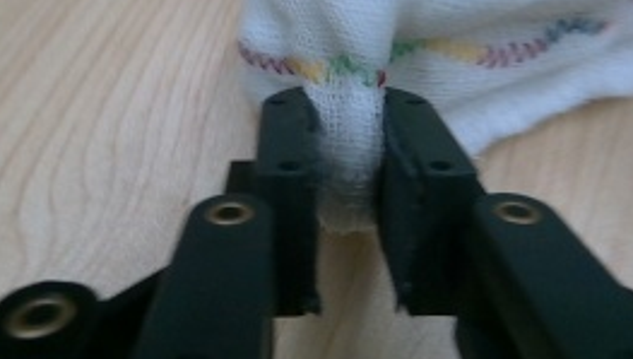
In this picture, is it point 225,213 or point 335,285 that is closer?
point 225,213

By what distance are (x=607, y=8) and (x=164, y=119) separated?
10.2 centimetres

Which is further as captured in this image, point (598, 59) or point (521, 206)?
point (598, 59)

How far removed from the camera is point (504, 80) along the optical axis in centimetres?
11.0

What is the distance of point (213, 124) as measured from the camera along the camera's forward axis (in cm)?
12.9

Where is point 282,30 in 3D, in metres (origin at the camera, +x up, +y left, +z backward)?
(0.029, 0.007, -0.100)

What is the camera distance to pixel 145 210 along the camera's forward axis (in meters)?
0.12

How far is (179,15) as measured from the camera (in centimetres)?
14.3

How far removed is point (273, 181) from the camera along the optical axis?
7.6 centimetres

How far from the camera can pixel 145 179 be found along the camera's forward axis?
123 mm

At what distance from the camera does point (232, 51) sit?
138 millimetres

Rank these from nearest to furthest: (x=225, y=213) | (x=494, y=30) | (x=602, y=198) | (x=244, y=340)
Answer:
(x=244, y=340) → (x=225, y=213) → (x=494, y=30) → (x=602, y=198)

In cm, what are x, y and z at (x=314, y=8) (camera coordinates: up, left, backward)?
(3.0, 0.0, -9.1)

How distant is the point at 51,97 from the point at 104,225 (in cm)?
3.9

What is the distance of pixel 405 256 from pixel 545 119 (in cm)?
6.2

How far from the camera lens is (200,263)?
6.4 cm

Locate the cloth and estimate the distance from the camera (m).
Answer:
[342, 140], 0.097 m
